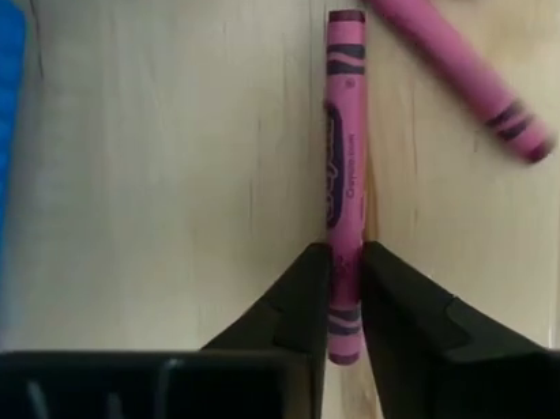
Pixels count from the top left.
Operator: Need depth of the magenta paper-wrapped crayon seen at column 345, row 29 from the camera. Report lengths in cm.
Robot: Approximately 9.0 cm
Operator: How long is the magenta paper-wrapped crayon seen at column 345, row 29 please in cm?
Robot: Approximately 7.8 cm
